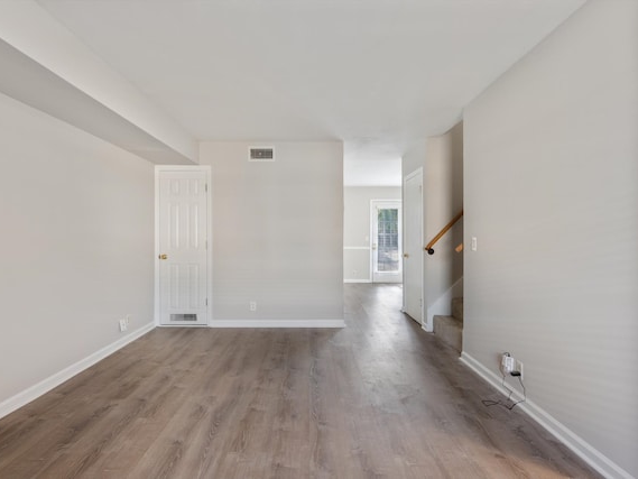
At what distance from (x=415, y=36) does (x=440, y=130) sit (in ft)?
6.60

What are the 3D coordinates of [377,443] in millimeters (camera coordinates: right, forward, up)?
(350, 1946, -1222)

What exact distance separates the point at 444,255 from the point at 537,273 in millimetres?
2071

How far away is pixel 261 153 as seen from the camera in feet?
14.7

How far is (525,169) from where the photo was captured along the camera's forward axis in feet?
7.44

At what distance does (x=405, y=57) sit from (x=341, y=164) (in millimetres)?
2164

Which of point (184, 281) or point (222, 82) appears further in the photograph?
point (184, 281)

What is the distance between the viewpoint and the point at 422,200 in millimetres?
4348

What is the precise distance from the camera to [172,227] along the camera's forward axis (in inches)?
176

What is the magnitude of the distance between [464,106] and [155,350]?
4.09m

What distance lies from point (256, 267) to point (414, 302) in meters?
2.36

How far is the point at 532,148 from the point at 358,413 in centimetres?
218

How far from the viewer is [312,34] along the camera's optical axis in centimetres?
207

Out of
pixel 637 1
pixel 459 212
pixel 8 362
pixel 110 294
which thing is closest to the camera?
pixel 637 1

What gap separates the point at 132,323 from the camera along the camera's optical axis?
3935 mm

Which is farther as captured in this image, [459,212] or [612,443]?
[459,212]

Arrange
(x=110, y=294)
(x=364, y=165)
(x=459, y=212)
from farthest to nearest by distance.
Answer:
1. (x=364, y=165)
2. (x=459, y=212)
3. (x=110, y=294)

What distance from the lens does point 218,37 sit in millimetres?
2123

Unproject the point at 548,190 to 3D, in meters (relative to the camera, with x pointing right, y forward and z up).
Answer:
(1.46, 2.04, 0.31)

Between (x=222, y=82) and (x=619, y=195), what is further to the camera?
(x=222, y=82)

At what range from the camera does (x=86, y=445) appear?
197 centimetres

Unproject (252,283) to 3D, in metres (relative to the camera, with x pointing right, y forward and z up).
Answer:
(-0.90, 4.47, -0.60)

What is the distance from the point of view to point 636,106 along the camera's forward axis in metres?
1.48
